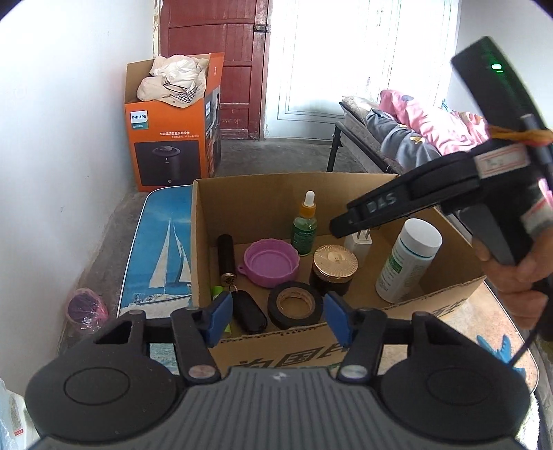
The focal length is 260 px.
Q1. What's the camera's distance to the spot at 426,232, in inches? Format: JSON
A1. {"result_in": 10.6}

Q2. From the camera, how far is the spot at 426,92, in inches? Format: JSON
A2. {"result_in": 68.2}

Q3. What is the direct line distance between the spot at 292,151 and the spot at 426,232, in inches? Format: JSON
A3. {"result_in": 68.1}

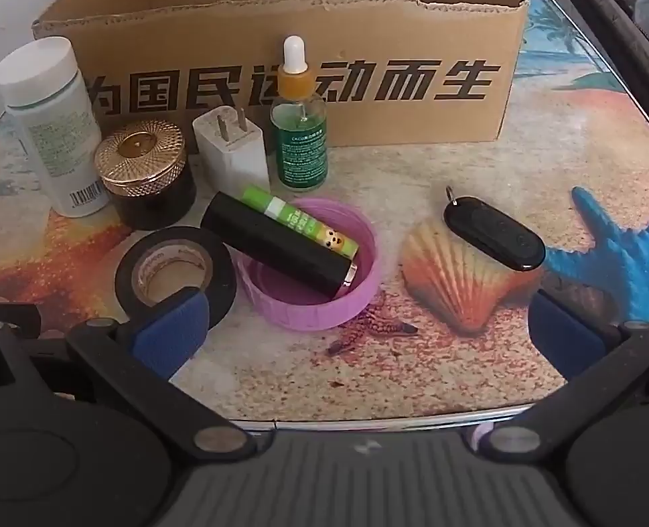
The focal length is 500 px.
Q4. What's the camera's distance to the spot at 532,253, in inches? Format: JSON
A4. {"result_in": 10.4}

Q5. From the camera, how far is the spot at 176,55, in inches? Format: JSON
A5. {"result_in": 10.7}

Q6. What is the direct line distance between the spot at 532,253 and the spot at 331,2, in inches? Format: JSON
A6. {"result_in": 7.1}

